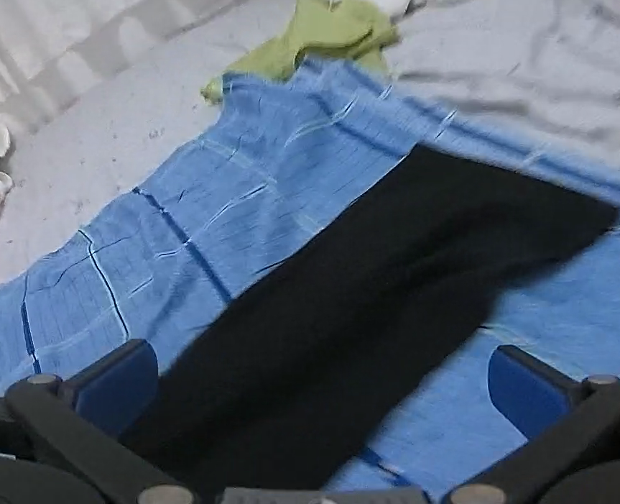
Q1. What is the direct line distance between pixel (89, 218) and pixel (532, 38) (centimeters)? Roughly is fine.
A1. Straight line: 61 centimeters.

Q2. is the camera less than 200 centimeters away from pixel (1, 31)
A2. Yes

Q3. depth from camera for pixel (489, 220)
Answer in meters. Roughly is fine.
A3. 0.34 meters, roughly.

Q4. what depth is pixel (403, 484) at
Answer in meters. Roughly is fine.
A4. I'd estimate 0.25 meters.

